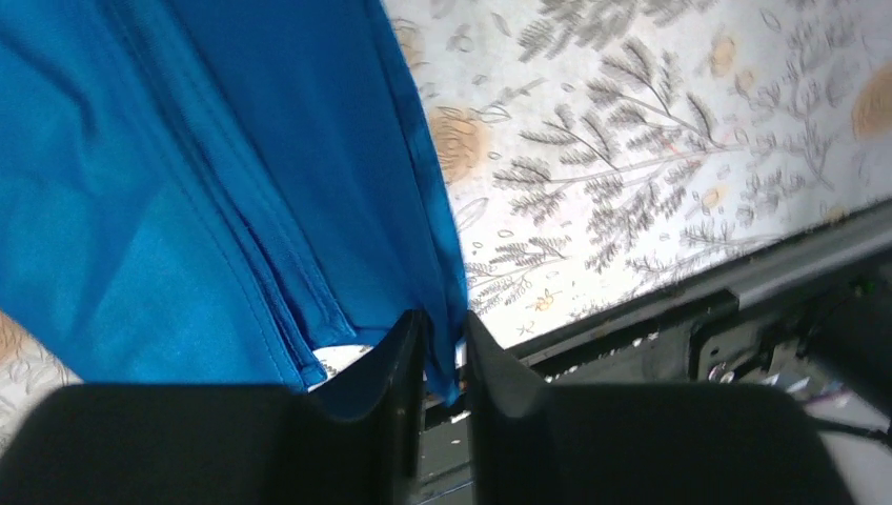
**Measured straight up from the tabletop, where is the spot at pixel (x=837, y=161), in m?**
0.000

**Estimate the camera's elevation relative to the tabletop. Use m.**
0.164

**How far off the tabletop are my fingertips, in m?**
0.050

